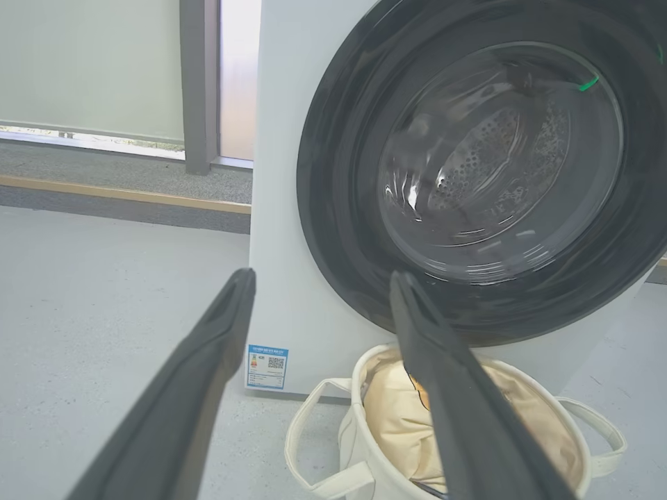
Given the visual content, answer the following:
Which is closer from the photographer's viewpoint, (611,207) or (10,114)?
(611,207)

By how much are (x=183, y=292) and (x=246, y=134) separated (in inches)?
27.24

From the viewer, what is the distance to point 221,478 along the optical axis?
54.0 cm

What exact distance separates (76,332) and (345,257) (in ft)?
2.229

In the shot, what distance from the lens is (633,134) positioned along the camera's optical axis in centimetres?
39.3

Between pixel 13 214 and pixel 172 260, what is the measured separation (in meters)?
0.626

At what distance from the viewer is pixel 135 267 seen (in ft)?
3.232

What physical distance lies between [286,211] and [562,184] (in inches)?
15.05

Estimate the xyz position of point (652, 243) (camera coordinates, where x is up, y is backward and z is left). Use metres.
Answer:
(0.008, -0.438, -0.416)

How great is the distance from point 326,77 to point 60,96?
1433 mm

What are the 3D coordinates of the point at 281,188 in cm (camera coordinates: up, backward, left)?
(8.0, -44.5, 6.8)

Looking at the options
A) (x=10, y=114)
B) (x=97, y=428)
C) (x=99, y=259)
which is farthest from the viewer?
(x=10, y=114)

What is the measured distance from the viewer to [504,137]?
0.445m

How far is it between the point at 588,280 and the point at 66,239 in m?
1.324

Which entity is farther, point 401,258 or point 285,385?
point 285,385

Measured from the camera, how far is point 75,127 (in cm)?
132.1

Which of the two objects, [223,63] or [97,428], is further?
[223,63]

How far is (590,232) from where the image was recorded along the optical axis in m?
0.462

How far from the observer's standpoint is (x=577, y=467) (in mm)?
422

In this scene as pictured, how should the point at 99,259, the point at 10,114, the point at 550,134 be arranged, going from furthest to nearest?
1. the point at 10,114
2. the point at 99,259
3. the point at 550,134

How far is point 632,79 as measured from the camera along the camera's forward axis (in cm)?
35.9

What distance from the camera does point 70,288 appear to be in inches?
34.23

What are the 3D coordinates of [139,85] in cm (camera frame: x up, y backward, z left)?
(61.5, -124.8, 72.8)
